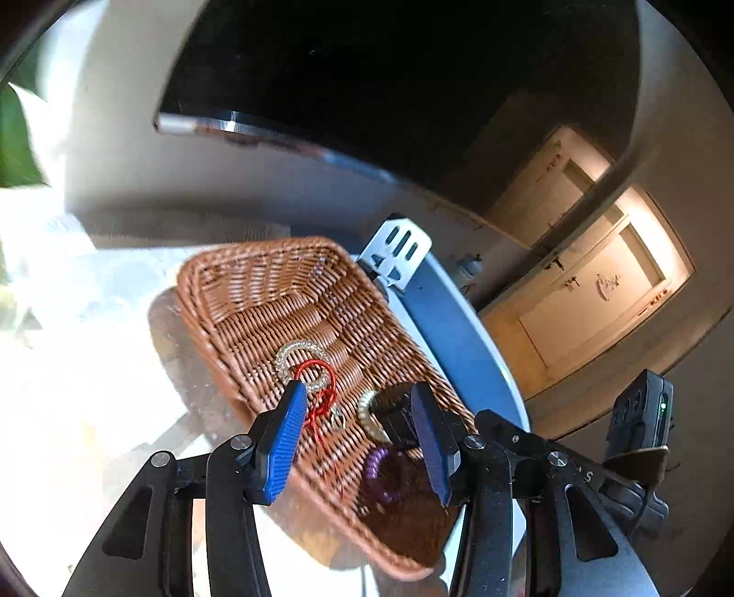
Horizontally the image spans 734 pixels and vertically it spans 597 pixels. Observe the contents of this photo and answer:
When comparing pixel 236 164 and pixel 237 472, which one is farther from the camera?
pixel 236 164

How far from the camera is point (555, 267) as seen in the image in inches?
50.78

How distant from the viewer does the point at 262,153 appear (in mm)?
259

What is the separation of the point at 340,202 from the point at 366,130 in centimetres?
20.9

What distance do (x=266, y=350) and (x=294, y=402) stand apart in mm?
140

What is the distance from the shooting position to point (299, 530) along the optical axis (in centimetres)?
17.1

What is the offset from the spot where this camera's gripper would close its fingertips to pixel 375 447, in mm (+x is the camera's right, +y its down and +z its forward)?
(13, 86, 105)

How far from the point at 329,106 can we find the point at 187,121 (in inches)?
3.64

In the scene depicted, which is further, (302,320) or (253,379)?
(302,320)

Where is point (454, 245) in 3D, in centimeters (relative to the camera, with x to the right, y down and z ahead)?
(24.8, -18.0, 70.9)

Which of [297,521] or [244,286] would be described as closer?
[297,521]

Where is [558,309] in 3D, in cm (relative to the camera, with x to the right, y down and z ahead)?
(250.8, -4.9, 294.8)

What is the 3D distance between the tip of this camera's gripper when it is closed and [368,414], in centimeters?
12.6

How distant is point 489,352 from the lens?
0.36 metres

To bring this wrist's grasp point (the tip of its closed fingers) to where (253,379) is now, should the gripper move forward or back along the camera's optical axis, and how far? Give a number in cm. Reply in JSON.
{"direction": "forward", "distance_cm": 8.3}

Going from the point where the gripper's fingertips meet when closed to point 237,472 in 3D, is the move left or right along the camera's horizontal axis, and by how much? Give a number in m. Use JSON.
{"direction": "left", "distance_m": 0.034}

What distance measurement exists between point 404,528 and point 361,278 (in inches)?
9.80

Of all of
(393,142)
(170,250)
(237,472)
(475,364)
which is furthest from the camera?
(475,364)

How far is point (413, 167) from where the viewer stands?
24.5 cm

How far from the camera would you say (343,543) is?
7.07 inches

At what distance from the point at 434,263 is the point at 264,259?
265 mm

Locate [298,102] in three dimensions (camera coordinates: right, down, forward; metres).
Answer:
(-0.039, -0.133, 0.139)

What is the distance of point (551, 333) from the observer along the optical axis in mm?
3038

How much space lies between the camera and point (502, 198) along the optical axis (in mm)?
387

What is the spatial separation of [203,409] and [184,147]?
24.3 centimetres

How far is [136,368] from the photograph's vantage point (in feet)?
0.55

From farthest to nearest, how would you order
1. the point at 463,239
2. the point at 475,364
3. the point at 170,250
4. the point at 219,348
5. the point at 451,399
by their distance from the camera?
the point at 463,239, the point at 475,364, the point at 451,399, the point at 170,250, the point at 219,348
